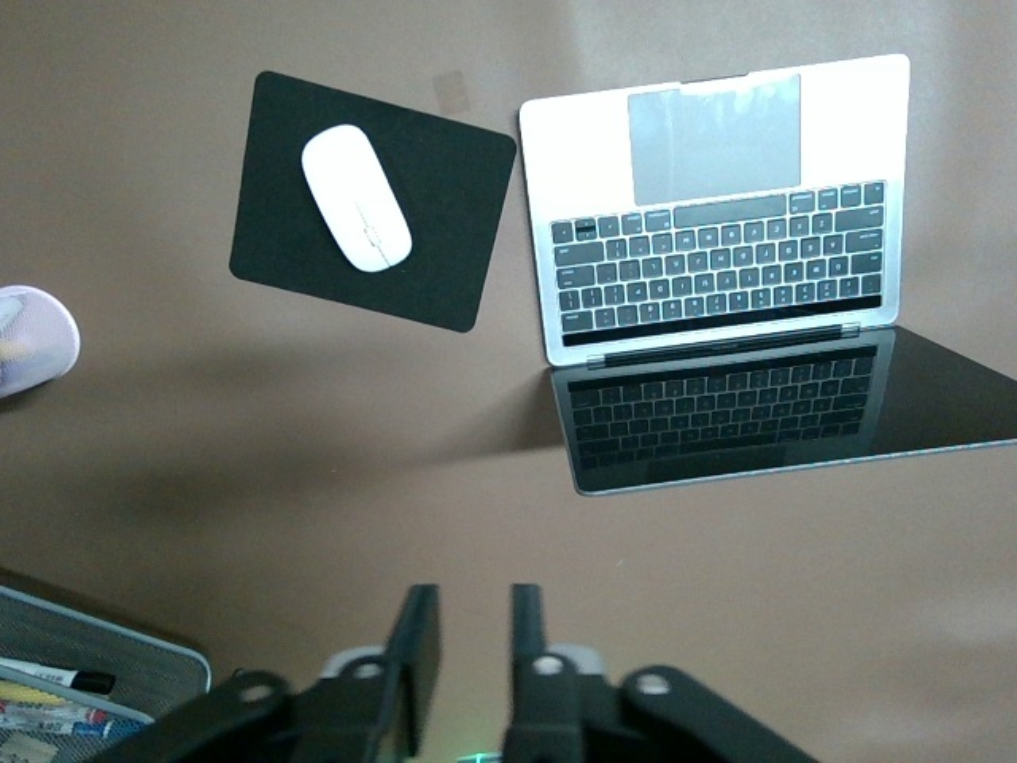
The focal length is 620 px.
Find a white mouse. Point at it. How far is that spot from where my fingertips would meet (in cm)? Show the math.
Where the fingertips would meet: pixel (474, 621), depth ≈ 16.4 cm
White mouse: pixel (344, 174), depth ≈ 46.7 cm
Forward = object depth − fingertip depth = 46.7 − 16.4 = 30.3 cm
Right of the fingertips ≈ -11.9 cm
Down from the fingertips ≈ -22.5 cm
Total distance = √(forward² + right² + down²) = √(30.3² + (-11.9)² + (-22.5)²) = 39.6 cm
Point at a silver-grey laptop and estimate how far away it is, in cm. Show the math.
Position in the image: (715, 210)
Opposite edges: (535, 237), (902, 191)
Size in the image = √((902 − 535)² + (237 − 191)²) = 370 px
Real size ≈ 30.0 cm
Depth = focal length × real size / size in the image = 620 × 30.0 / 370 = 50.3 cm
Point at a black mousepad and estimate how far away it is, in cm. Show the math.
Position in the image: (447, 167)
Opposite edges: (243, 172), (495, 233)
Size in the image = √((495 − 243)² + (233 − 172)²) = 259 px
Real size ≈ 20.5 cm
Depth = focal length × real size / size in the image = 620 × 20.5 / 259 = 49.1 cm
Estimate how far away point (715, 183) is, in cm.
48.8
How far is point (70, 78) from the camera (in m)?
0.465
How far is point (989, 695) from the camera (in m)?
0.635
